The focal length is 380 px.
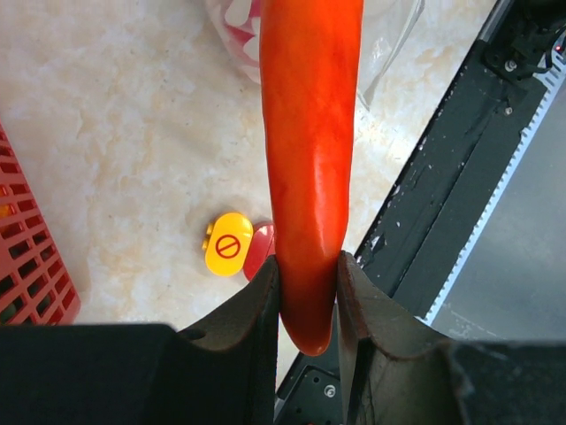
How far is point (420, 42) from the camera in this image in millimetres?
426

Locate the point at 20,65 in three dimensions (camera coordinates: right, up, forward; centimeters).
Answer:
(-23.5, 13.3, 35.9)

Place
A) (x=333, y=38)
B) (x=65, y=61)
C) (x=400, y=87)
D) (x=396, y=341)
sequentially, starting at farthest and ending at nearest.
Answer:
(x=400, y=87) > (x=65, y=61) > (x=333, y=38) > (x=396, y=341)

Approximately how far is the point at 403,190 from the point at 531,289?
0.23 meters

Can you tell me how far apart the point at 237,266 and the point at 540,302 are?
1.340ft

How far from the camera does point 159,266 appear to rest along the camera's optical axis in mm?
398

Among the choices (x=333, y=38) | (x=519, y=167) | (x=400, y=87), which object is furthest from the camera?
(x=519, y=167)

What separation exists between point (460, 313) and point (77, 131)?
472 millimetres

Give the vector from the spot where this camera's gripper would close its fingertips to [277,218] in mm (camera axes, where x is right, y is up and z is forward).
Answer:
(-13, 17, -7)

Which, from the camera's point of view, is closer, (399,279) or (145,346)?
(145,346)

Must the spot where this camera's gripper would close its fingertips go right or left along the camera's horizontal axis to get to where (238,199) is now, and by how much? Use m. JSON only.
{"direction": "left", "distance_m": 0.057}

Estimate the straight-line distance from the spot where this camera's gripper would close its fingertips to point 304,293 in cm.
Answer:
1.6

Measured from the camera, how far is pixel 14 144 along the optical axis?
1.196 feet

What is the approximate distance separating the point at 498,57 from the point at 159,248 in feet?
1.45

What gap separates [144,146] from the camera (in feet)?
1.26

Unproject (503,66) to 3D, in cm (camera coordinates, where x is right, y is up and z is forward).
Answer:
(26.5, 17.5, 43.6)

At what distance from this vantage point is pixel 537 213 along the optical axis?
47.0 centimetres

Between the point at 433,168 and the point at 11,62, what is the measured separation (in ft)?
1.44

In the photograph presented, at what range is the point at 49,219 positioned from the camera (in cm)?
37.6

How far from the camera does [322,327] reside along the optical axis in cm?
14.1

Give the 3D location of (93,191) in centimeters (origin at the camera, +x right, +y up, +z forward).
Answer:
(-18.1, 2.0, 38.0)

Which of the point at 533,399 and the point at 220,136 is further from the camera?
the point at 220,136

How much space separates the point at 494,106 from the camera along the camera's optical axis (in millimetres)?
445

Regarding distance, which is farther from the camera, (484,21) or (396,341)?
(484,21)

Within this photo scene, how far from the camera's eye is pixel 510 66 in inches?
17.03

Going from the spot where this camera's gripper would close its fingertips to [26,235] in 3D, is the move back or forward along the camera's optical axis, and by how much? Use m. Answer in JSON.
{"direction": "forward", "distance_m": 0.160}

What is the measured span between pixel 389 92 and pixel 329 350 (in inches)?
11.90
